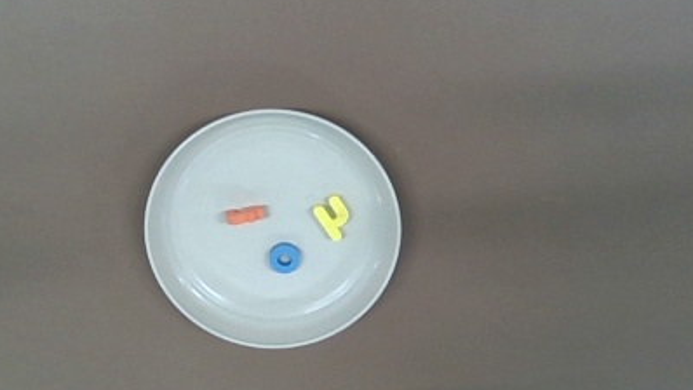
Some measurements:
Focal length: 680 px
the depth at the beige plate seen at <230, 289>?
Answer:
approx. 55.8 cm
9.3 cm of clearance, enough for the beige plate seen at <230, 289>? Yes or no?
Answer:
no
